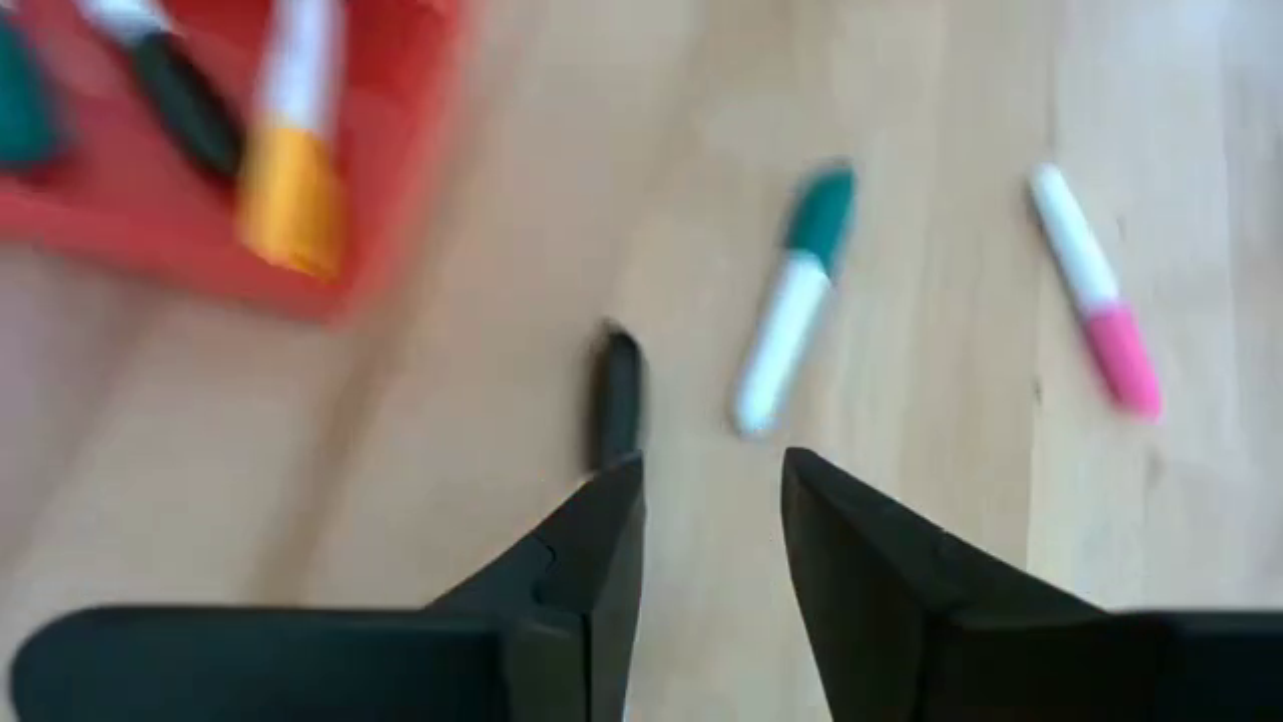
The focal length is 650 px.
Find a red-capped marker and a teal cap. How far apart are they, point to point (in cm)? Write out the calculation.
Red-capped marker: at (1107, 317), depth ≈ 21.5 cm
Teal cap: at (826, 201), depth ≈ 19.0 cm
Offset across the image ≈ 10.7 cm
Depth offset = 21.5 − 19.0 = 2.5 cm
Total distance = √(offset across the image² + depth offset²) = √(10.7² + 2.5²) = 11.0 cm
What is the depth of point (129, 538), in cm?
12.8
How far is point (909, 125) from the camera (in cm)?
22.1
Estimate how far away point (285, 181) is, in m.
0.140
